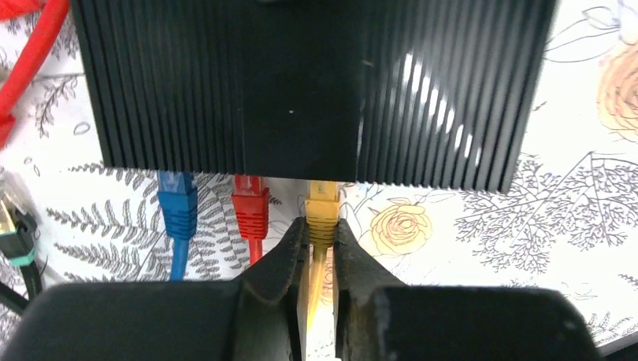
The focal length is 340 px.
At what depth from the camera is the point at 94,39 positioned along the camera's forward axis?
10.2 cm

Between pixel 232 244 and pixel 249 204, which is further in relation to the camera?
pixel 232 244

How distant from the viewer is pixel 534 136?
12.9 centimetres

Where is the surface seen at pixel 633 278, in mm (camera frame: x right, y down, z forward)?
(142, 44, 148)

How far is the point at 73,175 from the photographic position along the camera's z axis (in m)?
0.156

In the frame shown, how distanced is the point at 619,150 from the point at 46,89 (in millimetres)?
232

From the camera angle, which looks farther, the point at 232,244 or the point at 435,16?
the point at 232,244

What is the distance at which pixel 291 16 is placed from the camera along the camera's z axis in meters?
0.095

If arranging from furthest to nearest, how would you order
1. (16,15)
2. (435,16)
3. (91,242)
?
(91,242), (16,15), (435,16)

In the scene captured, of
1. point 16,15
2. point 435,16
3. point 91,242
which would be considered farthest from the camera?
point 91,242

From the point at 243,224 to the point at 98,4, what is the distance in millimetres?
87

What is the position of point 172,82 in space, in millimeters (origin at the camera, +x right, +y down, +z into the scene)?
(-45, -30, 104)

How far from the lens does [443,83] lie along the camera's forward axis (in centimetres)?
9.8

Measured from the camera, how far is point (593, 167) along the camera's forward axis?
132mm

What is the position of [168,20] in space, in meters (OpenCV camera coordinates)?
(-0.044, -0.046, 0.098)

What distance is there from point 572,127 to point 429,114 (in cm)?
6.8

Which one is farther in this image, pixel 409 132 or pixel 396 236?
pixel 396 236

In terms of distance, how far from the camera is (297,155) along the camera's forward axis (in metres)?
0.110

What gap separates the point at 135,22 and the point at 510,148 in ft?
0.393

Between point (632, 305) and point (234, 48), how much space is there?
204 millimetres

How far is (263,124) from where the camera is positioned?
0.351 feet

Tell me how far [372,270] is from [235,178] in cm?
7.2

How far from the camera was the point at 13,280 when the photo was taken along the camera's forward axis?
0.183m
